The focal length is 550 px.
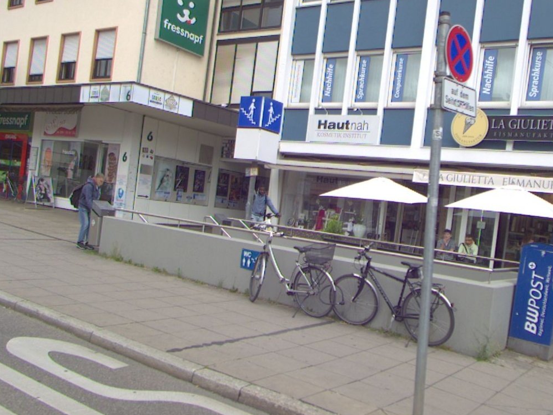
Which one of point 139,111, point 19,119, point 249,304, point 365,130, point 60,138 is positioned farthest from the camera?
point 19,119

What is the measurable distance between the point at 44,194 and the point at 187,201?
478 centimetres

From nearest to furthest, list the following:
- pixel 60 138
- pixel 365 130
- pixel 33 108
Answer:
1. pixel 365 130
2. pixel 33 108
3. pixel 60 138

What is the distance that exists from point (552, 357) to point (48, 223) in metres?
13.2

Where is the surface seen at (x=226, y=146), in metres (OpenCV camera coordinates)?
(-1.77, -2.13, 20.26)

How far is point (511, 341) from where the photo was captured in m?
6.88

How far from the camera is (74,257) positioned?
1040 cm

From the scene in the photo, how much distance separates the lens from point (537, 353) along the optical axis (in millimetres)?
6652

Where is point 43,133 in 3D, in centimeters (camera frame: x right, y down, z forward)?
(-833, -255, 2068)

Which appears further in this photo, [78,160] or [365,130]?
[78,160]

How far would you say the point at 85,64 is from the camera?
1994 cm

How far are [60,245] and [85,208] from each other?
93cm

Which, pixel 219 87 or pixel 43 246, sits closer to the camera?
pixel 43 246

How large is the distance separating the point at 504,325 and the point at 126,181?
1348cm

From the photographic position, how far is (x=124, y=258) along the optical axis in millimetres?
10504

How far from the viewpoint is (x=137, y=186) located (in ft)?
58.2

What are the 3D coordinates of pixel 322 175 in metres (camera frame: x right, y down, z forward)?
(1.57, -1.04, 18.40)

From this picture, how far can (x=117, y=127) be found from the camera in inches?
710

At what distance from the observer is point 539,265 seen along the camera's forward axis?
676 centimetres

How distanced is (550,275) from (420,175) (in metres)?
7.40

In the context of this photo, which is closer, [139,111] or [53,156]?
[139,111]

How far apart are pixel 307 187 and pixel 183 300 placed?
39.4ft

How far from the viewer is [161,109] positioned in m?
15.2
